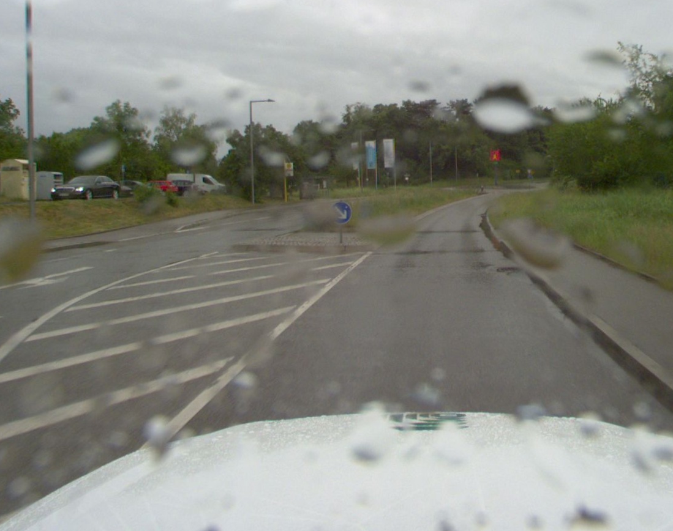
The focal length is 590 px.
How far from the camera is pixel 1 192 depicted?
3268 cm

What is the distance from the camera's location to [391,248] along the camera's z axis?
627 inches

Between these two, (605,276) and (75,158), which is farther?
(75,158)

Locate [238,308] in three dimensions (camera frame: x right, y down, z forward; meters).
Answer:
(-1.17, 0.49, 7.86)

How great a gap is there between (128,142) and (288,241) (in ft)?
114

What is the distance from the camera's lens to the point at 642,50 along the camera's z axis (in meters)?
23.0

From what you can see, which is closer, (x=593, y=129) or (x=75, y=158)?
(x=593, y=129)

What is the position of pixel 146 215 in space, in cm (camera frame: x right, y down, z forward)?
(-864, -245, 2905)

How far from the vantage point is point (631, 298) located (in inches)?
276

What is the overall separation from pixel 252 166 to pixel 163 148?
2533 cm

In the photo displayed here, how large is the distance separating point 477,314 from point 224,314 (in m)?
3.06

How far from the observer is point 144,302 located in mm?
8451

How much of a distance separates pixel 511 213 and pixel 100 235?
15618 millimetres

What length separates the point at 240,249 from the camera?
15652 millimetres

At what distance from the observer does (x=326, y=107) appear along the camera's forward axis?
15.5m

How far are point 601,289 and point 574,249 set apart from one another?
4969 mm

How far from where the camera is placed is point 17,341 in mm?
6601

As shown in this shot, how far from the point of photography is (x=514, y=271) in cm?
1034

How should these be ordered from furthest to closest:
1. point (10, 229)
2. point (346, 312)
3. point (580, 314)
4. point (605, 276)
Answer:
1. point (10, 229)
2. point (605, 276)
3. point (346, 312)
4. point (580, 314)

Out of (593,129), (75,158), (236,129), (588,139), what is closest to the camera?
(588,139)

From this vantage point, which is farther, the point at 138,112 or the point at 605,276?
the point at 138,112

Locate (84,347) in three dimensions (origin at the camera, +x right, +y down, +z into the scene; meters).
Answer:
(-2.35, 0.73, 6.17)

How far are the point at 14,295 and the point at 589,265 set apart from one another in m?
9.03
